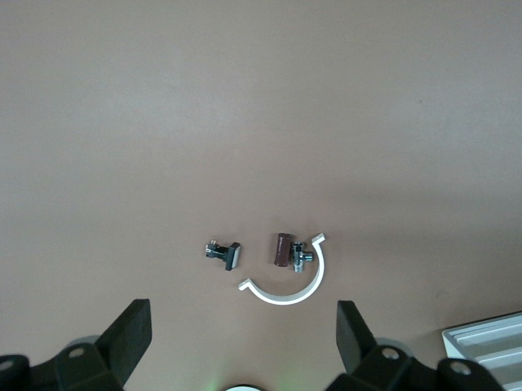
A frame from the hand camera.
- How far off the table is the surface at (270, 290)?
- Approx. 0.0 cm
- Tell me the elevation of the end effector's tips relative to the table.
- Approx. 46.0 cm
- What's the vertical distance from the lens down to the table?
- Approx. 61.0 cm
